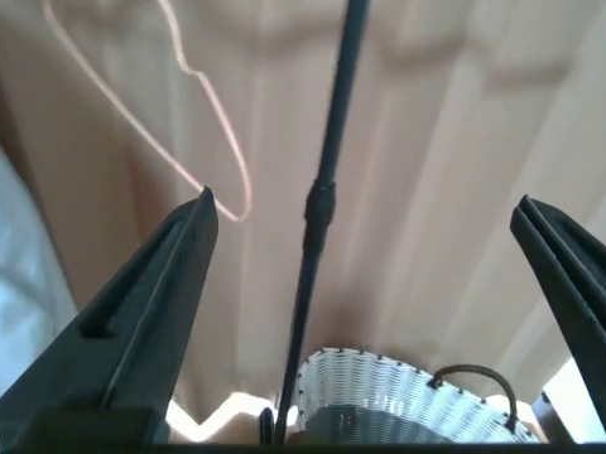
> How far into the scene is pixel (x=320, y=373), counting from the camera?
0.695 m
> Camera-to-pixel (x=35, y=116) range?
0.552 m
> what is distance of pixel (x=97, y=165) to the camera
0.614 m
> I'd like the distance from the camera to pixel (x=114, y=187).
0.645 m
> how far pixel (x=97, y=165) from pixel (x=114, y=187)
0.043 m
